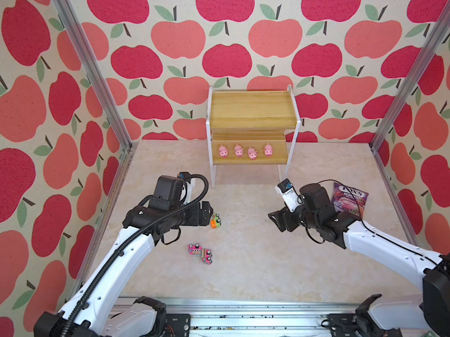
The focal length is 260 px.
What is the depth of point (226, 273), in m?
0.862
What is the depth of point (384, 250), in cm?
51.8
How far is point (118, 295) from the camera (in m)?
0.459
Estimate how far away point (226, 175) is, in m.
1.119
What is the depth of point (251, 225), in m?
0.969
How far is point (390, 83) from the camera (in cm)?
103.0
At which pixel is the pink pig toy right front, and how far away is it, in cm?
(238, 150), 95.9 cm
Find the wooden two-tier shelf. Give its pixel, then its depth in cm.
(254, 126), 82.3 cm
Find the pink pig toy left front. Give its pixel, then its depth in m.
(223, 151), 0.958 m
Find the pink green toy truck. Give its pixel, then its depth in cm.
(206, 254), 87.4 cm
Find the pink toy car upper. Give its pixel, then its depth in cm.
(196, 250), 88.5 cm
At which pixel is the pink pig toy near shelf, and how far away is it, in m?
(268, 149), 0.963 m
